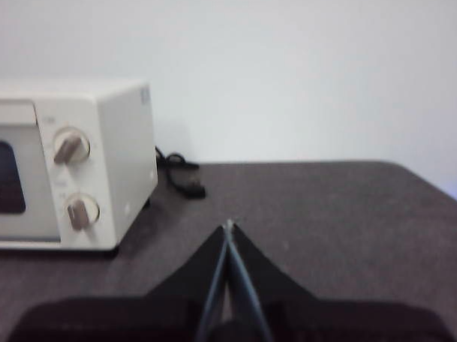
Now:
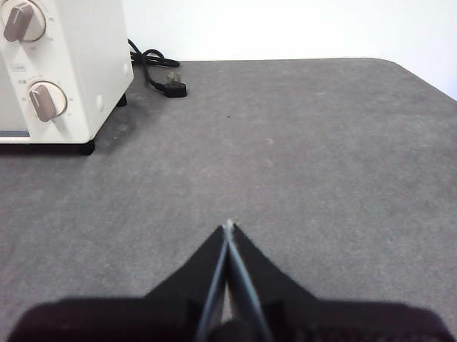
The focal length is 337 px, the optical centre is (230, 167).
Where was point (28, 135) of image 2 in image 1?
[60, 242]
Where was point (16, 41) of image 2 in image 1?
[63, 163]
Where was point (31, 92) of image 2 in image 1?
[70, 206]
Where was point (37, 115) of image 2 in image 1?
[71, 225]
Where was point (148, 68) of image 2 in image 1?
[171, 171]
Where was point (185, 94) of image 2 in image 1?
[204, 196]
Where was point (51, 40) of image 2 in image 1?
[92, 161]
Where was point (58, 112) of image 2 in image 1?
[90, 222]
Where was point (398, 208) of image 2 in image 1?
hidden
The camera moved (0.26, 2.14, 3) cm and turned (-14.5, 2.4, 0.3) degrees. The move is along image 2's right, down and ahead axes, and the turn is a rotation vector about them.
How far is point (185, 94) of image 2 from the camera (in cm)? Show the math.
Same point in image 1: (204, 196)
Lens distortion: small
With the camera's turn undone = (204, 196) rotated by (14.5, -2.4, -0.3) degrees = (189, 110)
Parallax in y = 110 − 94 = 16 px
Pixels from centre = 110 − 167 = -57 px
Depth = (focal length × move down − pixels from centre × move ahead) / parallax = (337 × 2.14 − (-57) × 3) / 16 = (721.18 − (-171)) / 16 = 892.18 / 16 = 55.8 cm
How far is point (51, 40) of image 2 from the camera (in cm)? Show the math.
Same point in image 1: (92, 161)
Lens distortion: small
With the camera's turn undone = (92, 161) rotated by (14.5, -2.4, -0.3) degrees = (69, 73)
Parallax in y = 73 − 40 = 33 px
Pixels from centre = 73 − 167 = -94 px
Depth = (focal length × move down − pixels from centre × move ahead) / parallax = (337 × 2.14 − (-94) × 3) / 33 = (721.18 − (-282)) / 33 = 1003.18 / 33 = 30.4 cm
